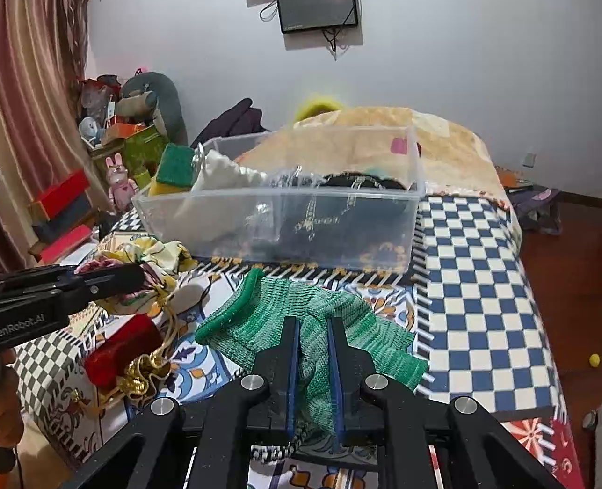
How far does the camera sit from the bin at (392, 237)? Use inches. 7.7 in
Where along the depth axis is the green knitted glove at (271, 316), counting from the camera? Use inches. 5.0 in
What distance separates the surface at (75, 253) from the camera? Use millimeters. 734 mm
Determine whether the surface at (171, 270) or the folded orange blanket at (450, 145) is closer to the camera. the surface at (171, 270)
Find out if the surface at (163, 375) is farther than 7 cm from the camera yes
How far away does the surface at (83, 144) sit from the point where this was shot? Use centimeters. 137.5 cm
